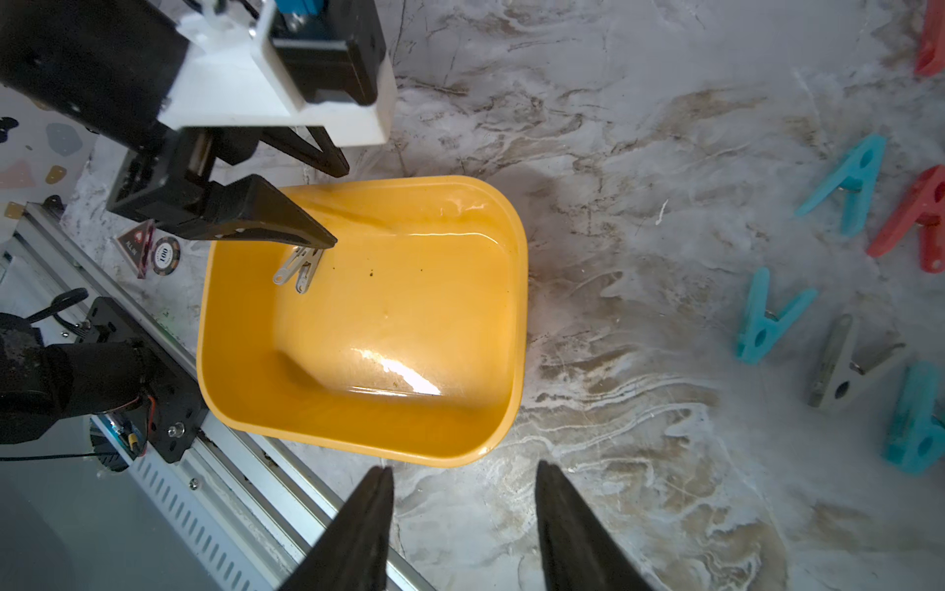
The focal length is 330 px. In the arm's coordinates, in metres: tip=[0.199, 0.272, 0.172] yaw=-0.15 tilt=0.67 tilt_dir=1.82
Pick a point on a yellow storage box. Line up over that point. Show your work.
Yellow storage box: at (357, 328)
Spot straight below the gripper: (517, 418)
Offset right in the image ≈ -0.145 m
Offset up in the image ≈ 0.051 m
Image right, in the arm's axes = (cos(yaw), sin(yaw)) = (cos(-0.15), sin(-0.15)) = (0.989, -0.149)
Image up, in the arm's axes = (-sin(yaw), cos(yaw)) = (0.149, 0.989)
Move = offset right × image right + offset up × image up = -0.145 × (0.989, -0.149) + 0.051 × (0.149, 0.989) = (-0.136, 0.072) m
New position = tip + move = (0.199, 0.272) + (-0.136, 0.072) = (0.063, 0.344) m
Length of the move = √((-0.136)² + 0.072²) = 0.154 m
Lined up to begin with (within 0.02 m)? 0.154 ≥ 0.02, so no
